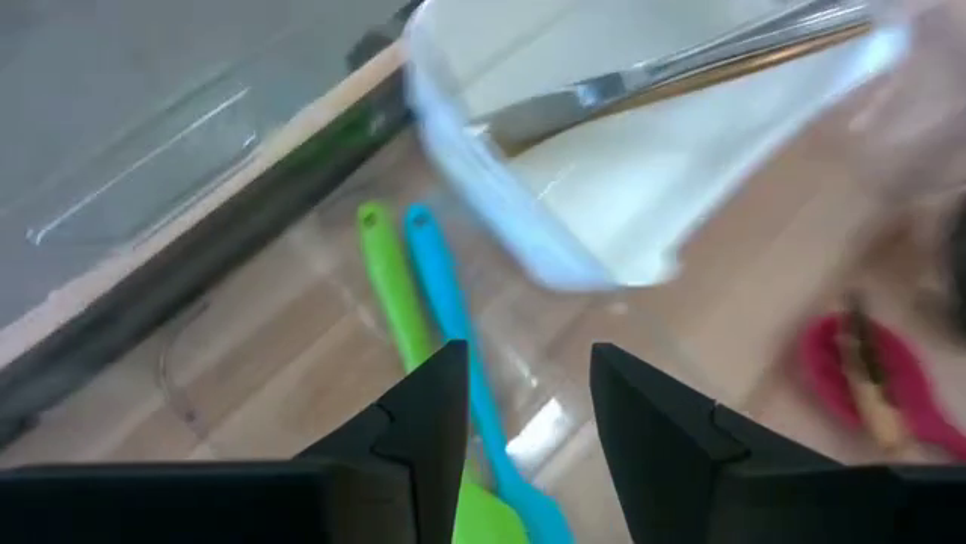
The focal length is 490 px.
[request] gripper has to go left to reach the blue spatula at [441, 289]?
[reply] Yes.
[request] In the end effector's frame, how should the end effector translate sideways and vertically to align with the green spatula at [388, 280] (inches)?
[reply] Left 2.2 in / down 1.0 in.
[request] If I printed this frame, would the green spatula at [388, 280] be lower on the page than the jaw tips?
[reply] No.
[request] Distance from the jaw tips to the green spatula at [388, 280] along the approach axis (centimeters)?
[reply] 11.9 cm.
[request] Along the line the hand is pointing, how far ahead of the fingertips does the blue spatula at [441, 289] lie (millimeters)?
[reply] 121 mm.
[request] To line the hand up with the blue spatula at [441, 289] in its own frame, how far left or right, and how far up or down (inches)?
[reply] Left 1.3 in / down 1.2 in.
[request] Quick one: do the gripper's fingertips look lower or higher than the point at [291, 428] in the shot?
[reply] Higher.
